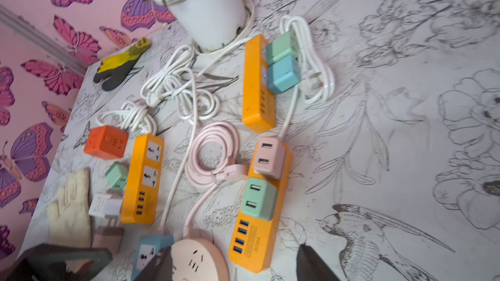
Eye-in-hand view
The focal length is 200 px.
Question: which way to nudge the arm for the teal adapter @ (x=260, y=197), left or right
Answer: Hmm, right.

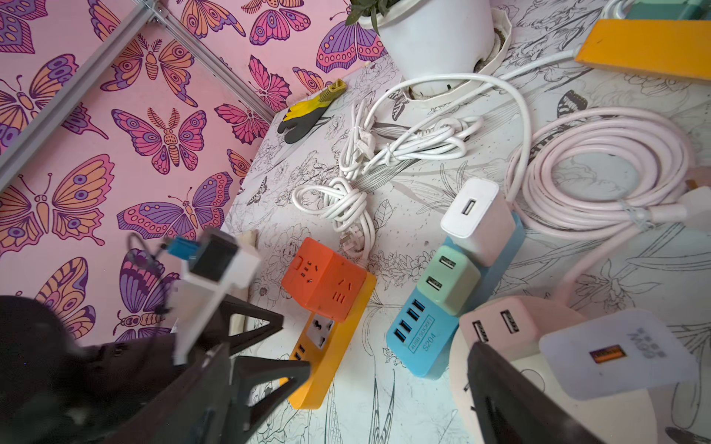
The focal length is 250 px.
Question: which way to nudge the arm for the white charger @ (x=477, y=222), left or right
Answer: Hmm, right.

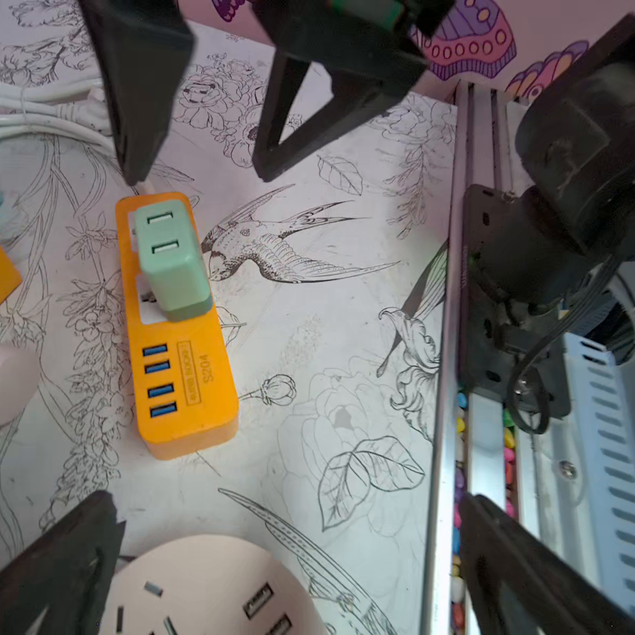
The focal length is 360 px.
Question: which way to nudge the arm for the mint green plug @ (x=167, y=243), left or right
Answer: Hmm, left.

